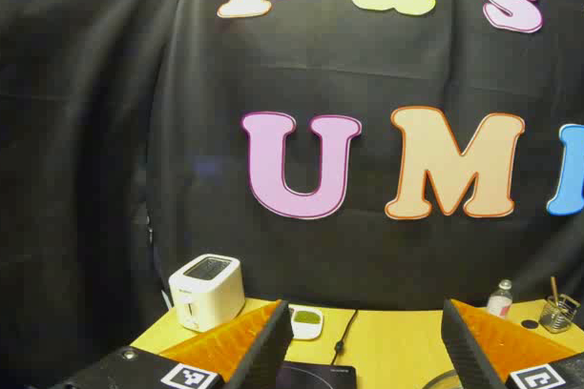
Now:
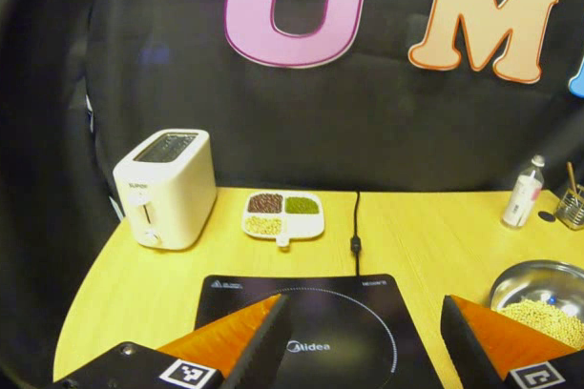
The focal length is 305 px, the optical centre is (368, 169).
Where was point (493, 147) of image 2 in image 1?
[475, 271]
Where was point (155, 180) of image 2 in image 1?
[197, 290]
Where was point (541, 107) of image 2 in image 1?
[522, 230]
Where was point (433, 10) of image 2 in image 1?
[402, 169]
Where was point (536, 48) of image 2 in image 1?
[505, 183]
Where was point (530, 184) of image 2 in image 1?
[499, 303]
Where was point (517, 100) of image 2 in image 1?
[495, 229]
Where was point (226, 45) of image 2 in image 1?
[252, 196]
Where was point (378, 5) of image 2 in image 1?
[360, 165]
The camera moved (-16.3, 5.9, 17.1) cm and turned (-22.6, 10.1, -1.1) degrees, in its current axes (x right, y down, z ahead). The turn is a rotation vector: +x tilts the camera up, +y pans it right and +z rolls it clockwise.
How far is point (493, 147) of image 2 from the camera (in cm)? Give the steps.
In image 1: (475, 271)
Lens distortion: too large to triangulate
Estimated depth ~ 71.4 cm
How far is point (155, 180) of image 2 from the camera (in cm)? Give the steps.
In image 1: (197, 290)
Lens distortion: too large to triangulate
Estimated depth ~ 36.6 cm
